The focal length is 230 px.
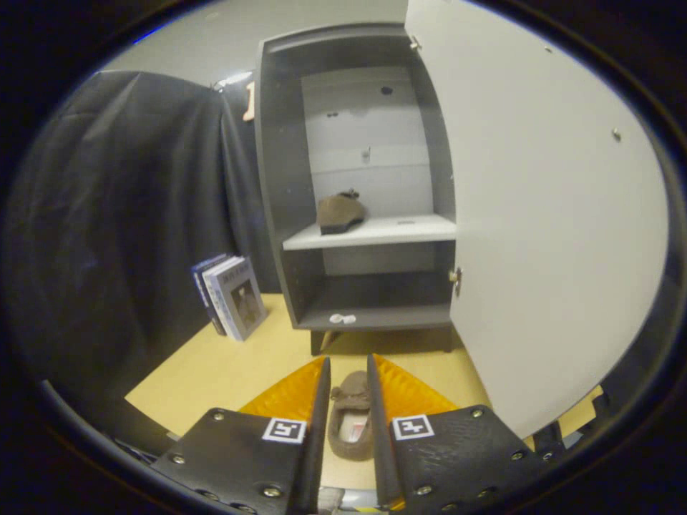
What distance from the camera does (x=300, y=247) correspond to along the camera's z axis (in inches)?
17.25

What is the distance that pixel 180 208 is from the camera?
0.720 meters

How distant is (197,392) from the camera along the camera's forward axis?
39.8cm

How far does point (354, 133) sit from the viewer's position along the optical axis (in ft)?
1.939

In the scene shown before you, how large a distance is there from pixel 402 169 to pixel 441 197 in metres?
0.160

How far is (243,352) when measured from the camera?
0.563 meters

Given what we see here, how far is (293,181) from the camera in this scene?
496mm

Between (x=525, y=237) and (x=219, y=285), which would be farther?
(x=219, y=285)

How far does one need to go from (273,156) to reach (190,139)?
2.273 feet

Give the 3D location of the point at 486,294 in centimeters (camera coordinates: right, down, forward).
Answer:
(19.7, 5.6, 27.7)

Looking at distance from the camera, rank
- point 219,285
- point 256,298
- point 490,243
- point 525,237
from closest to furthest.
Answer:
point 525,237
point 490,243
point 219,285
point 256,298

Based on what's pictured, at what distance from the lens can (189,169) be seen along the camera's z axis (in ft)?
2.408

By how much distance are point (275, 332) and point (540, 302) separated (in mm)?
674

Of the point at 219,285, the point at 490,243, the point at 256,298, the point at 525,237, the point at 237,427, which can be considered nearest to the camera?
the point at 237,427

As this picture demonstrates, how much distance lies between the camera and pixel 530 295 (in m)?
0.173

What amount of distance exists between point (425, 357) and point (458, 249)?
0.308 m

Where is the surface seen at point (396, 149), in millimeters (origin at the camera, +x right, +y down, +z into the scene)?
(147, -356, 591)

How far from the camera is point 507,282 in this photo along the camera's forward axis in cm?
22.2

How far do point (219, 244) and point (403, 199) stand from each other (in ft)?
2.453

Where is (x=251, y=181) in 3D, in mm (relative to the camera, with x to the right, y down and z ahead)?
(-390, -373, 896)

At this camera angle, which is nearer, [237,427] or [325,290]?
[237,427]

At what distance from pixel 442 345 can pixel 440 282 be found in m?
0.200

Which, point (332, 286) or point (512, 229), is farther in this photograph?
point (332, 286)
